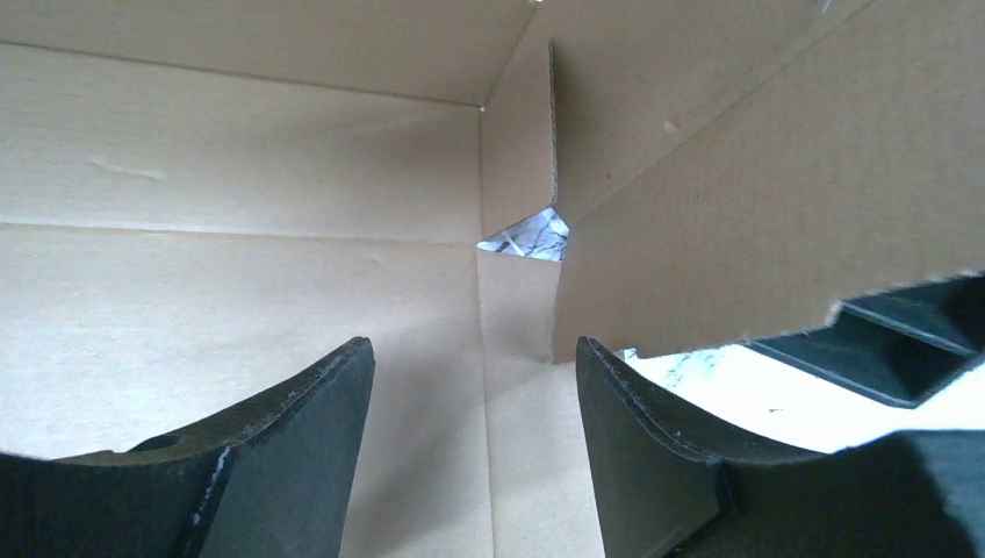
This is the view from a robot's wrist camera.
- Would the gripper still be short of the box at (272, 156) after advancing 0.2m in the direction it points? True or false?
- False.
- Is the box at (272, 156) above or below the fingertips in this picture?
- Above.
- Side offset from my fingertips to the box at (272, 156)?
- Left: 7.5cm.
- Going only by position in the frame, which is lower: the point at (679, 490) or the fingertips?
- The point at (679, 490).
